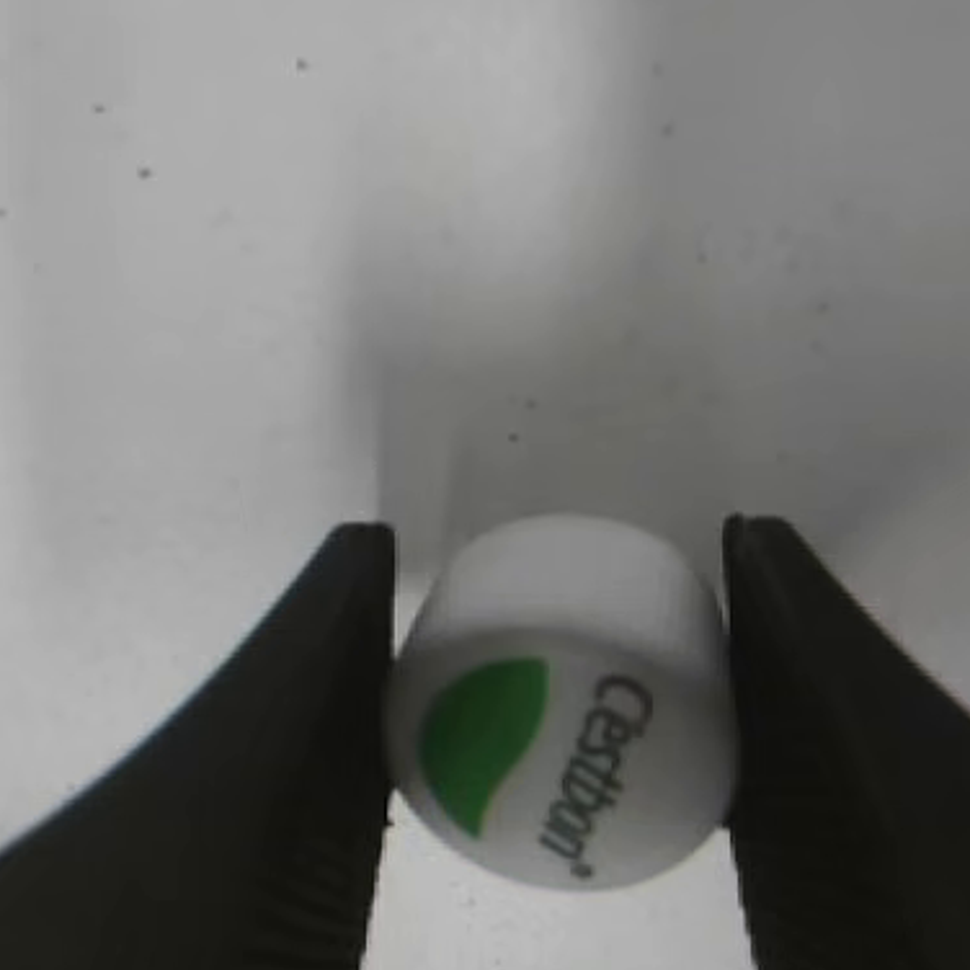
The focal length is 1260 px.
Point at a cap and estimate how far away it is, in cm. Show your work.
Location: (561, 695)
Edge pixels: (559, 517), (559, 891)
Size in the image = 891 - 517 = 374 px
Actual size ≈ 3.2 cm
Distance = focal length · actual size / size in the image = 1260 · 3.2 / 374 = 10.8 cm
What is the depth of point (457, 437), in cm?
12.5
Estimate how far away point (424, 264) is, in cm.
12.0
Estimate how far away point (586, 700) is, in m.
0.103
